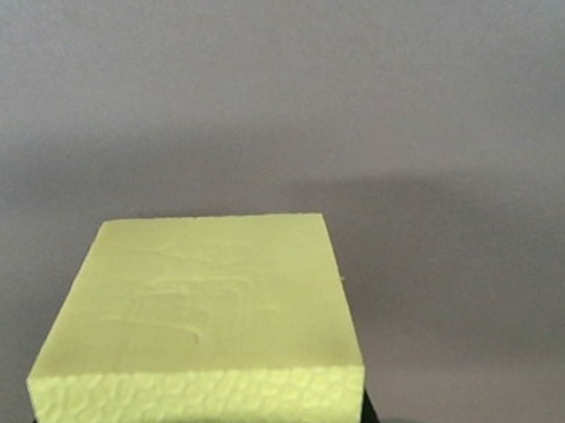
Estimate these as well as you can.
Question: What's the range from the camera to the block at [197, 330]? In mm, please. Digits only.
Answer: 120

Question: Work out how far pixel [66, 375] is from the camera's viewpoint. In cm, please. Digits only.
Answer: 10.9

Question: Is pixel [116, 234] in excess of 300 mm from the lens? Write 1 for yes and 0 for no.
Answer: 0

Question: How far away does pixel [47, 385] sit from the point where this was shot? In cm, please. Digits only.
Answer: 11.0

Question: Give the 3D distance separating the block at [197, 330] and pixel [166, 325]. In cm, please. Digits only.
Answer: 0.6

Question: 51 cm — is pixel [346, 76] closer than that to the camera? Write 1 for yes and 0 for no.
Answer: 1

